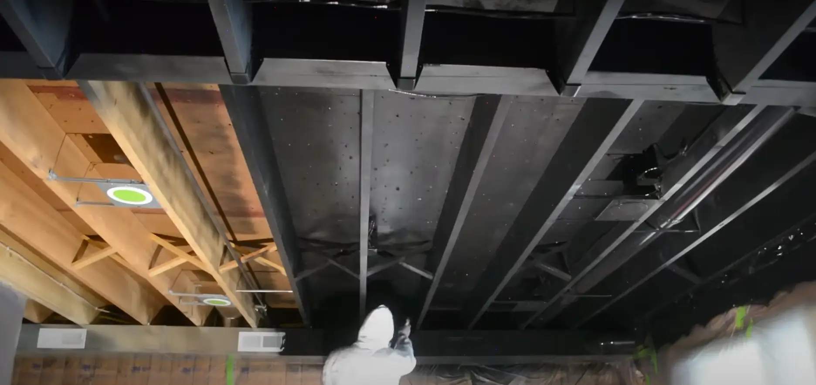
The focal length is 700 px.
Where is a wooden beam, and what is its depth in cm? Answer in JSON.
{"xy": [165, 176], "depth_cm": 322.5}
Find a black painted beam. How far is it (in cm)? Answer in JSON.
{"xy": [675, 184], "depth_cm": 325.5}
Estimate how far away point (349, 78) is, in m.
2.505
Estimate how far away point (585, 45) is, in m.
2.379
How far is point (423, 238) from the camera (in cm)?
420.1
